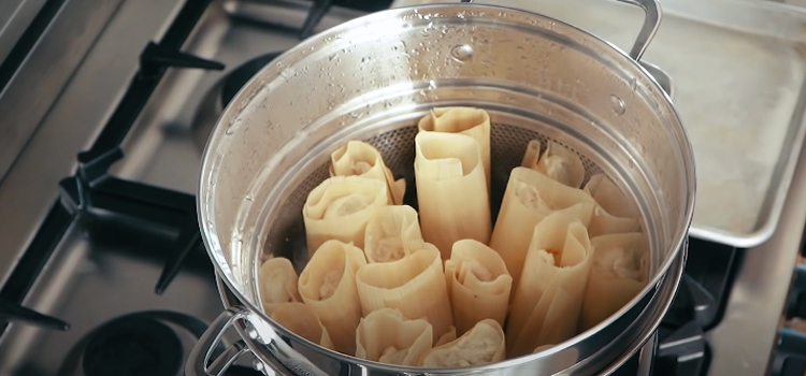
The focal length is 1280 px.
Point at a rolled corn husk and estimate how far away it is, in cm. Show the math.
Position in the image: (550, 285)
Edge pixels: (528, 352), (573, 215)
Apparent span = sqrt((573 - 528)^2 + (352 - 215)^2) = 144 px
True span: about 9.5 cm
Depth = focal length * true span / apparent span = 1280 * 9.5 / 144 = 84.4 cm
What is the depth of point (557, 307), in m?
0.83
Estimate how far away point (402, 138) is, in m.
0.94
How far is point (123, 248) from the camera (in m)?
1.00
